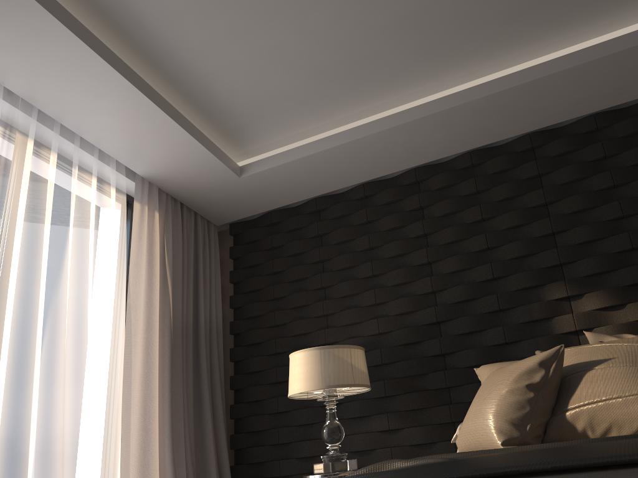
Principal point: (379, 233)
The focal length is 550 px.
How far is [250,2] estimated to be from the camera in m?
2.56

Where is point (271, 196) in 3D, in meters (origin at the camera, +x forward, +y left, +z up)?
(4.04, 0.80, 0.27)

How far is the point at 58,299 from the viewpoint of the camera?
2.76 m

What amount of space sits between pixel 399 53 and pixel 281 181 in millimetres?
1307

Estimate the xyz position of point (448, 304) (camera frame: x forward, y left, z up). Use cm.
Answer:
(344, -43, -45)

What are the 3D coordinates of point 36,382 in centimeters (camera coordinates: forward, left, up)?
(250, 156, -68)

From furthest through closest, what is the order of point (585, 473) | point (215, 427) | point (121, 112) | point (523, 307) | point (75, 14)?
point (215, 427) → point (523, 307) → point (121, 112) → point (75, 14) → point (585, 473)

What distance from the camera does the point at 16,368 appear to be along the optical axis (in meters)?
2.49

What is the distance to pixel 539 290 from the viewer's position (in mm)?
3257

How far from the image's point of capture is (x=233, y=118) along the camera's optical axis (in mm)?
3393

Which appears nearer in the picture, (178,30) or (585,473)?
(585,473)

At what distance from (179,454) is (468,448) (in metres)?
1.95

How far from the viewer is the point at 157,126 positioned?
121 inches

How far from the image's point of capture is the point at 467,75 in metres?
3.23

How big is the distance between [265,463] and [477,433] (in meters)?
2.05

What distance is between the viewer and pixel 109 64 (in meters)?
2.59

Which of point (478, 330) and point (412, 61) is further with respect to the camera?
point (478, 330)

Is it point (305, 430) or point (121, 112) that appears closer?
point (121, 112)

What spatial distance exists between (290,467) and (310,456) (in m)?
0.17

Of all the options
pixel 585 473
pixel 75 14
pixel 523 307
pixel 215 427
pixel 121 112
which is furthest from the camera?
pixel 215 427

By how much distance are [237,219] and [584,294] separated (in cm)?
264

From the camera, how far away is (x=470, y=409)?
2.25 meters

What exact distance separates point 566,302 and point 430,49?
5.35 feet
